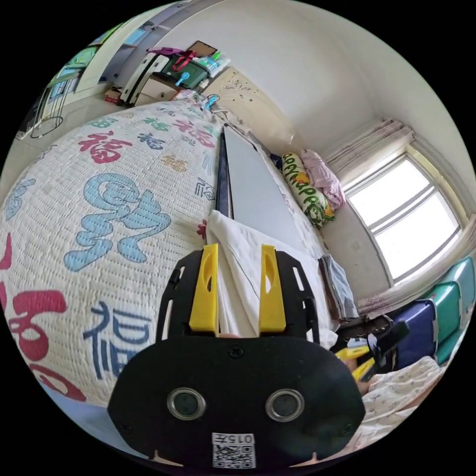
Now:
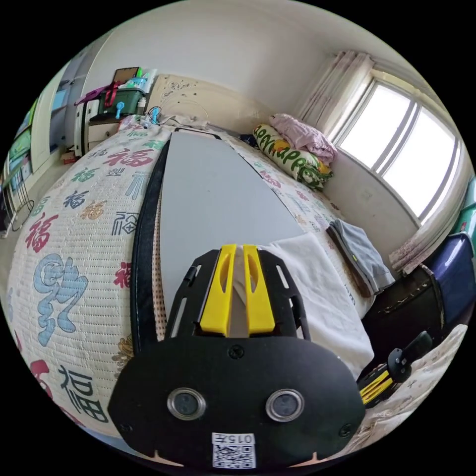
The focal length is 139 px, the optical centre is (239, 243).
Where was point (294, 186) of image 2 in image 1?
[302, 216]
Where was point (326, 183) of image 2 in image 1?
[325, 223]
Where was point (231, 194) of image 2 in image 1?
[269, 205]
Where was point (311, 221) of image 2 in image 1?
[309, 249]
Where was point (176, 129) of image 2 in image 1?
[225, 124]
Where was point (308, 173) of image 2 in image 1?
[315, 210]
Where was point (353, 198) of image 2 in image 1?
[343, 244]
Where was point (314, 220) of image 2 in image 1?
[311, 249]
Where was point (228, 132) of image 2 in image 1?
[262, 146]
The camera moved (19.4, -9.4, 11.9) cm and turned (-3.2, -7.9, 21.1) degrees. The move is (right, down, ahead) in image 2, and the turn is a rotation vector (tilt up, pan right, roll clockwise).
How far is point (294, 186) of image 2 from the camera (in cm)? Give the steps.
In image 1: (302, 216)
Lens distortion: too large to triangulate
Depth by eye ≈ 121.5 cm
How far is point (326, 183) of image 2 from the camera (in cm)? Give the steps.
In image 1: (325, 223)
Lens distortion: too large to triangulate
Depth by eye ≈ 169.1 cm
